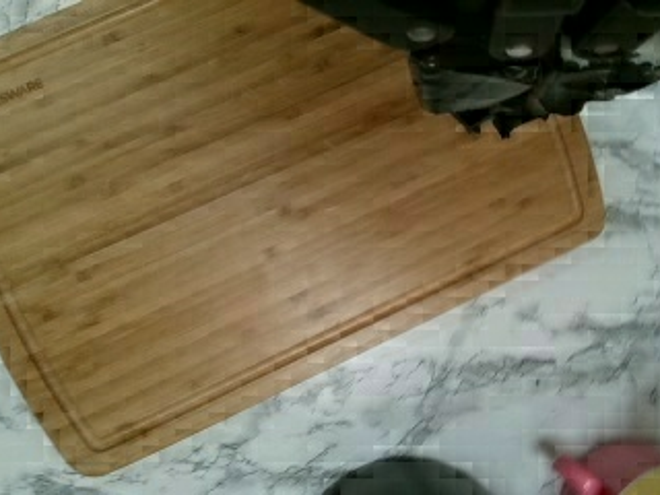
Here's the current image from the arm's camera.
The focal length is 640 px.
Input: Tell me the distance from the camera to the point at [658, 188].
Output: The camera is 458 millimetres from the point at [658, 188].
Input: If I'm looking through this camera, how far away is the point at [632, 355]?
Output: Somewhere near 454 millimetres.
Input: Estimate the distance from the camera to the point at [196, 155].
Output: Somewhere near 439 millimetres.
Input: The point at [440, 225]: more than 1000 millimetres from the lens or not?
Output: No.
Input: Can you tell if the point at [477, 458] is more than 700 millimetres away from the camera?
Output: No.
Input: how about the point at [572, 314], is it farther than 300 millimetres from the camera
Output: Yes.
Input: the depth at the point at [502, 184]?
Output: That's 439 millimetres.
